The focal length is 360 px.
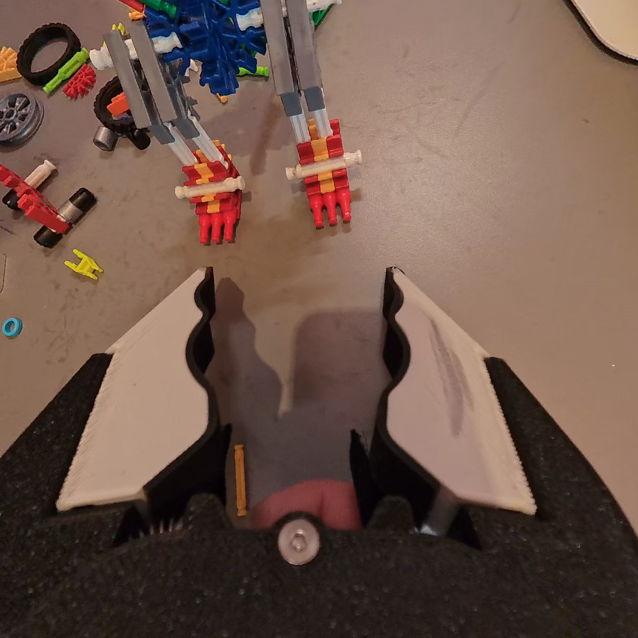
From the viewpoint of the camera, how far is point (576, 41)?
16.4 centimetres

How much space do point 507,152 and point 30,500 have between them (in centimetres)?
19.2

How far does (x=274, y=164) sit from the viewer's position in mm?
179

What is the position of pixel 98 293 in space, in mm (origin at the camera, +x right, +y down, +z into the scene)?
(-113, -14, 180)

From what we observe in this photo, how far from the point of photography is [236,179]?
0.16m

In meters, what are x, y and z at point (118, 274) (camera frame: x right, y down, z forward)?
(-0.103, -0.024, 0.180)

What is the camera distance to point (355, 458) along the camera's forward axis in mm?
140

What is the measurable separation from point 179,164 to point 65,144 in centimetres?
8.4

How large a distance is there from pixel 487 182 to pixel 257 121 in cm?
11.8

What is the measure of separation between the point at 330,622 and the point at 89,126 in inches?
10.42

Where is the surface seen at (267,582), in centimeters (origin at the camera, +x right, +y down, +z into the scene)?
(-0.7, 3.4, 4.8)

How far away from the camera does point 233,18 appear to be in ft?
0.36

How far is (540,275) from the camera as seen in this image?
0.474 ft

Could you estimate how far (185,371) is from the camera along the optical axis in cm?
8.4

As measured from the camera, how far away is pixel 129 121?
0.19m

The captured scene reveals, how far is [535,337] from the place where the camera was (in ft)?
0.46

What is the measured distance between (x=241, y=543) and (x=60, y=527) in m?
0.03
